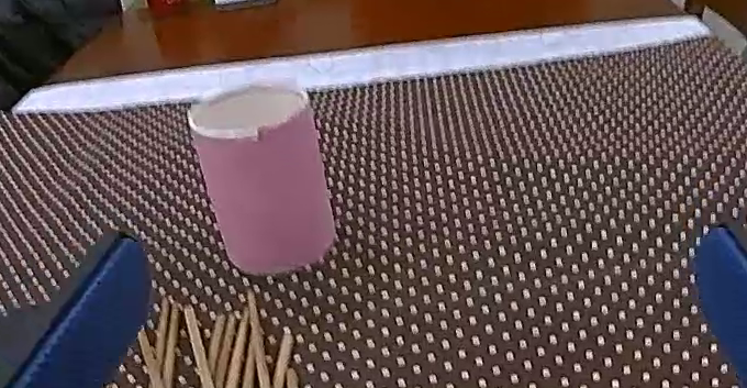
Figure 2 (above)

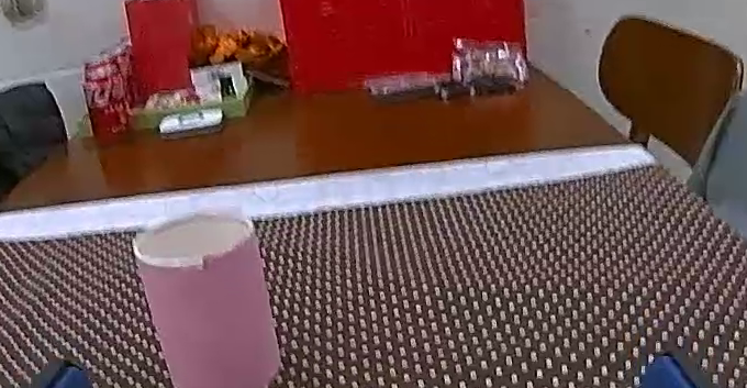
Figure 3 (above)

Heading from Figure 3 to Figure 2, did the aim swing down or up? down
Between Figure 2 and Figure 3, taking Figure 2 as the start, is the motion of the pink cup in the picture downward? yes
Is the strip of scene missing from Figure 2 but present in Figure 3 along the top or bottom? top
